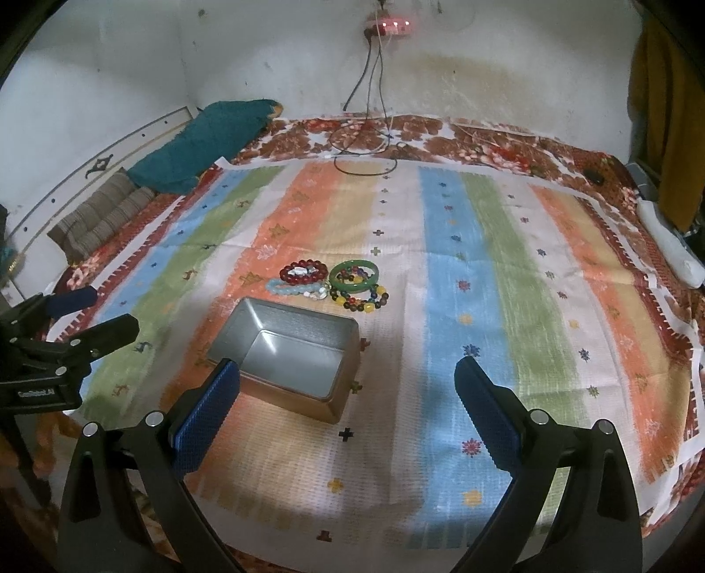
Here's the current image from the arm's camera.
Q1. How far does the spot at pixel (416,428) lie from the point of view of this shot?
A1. approx. 9.7 inches

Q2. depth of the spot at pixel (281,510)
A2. approx. 7.2 inches

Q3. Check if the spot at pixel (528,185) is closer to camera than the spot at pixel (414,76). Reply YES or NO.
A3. YES

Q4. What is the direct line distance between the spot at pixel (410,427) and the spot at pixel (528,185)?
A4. approx. 29.1 inches

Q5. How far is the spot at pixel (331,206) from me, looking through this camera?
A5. approx. 21.6 inches

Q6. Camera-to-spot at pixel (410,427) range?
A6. approx. 9.7 inches

